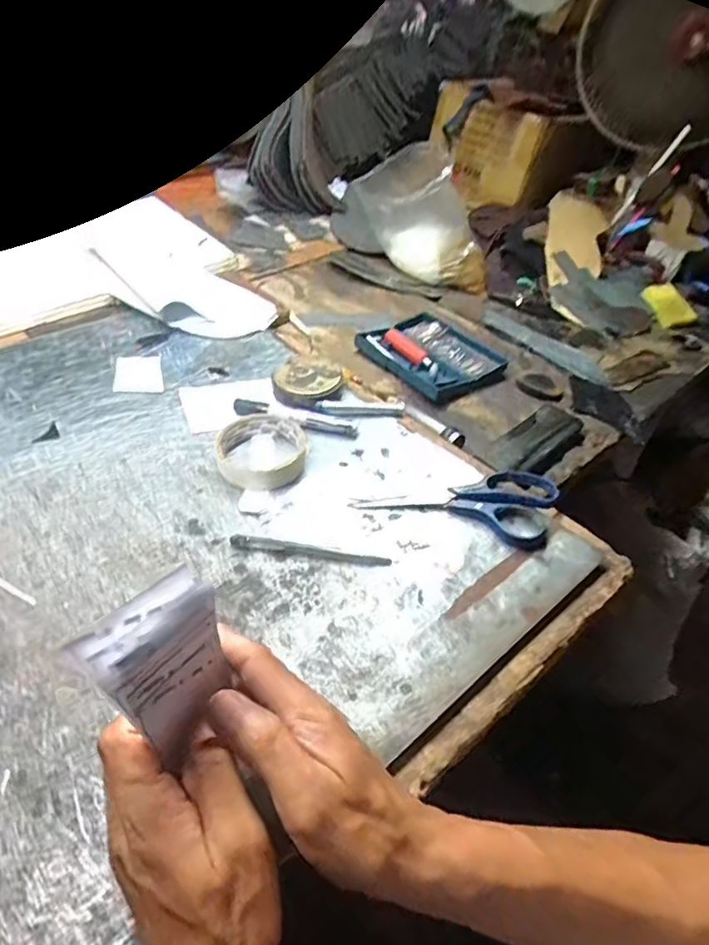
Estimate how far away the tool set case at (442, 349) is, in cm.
73.3
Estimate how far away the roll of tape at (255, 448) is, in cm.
53.9
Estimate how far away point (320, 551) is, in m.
0.460
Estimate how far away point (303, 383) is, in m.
0.606
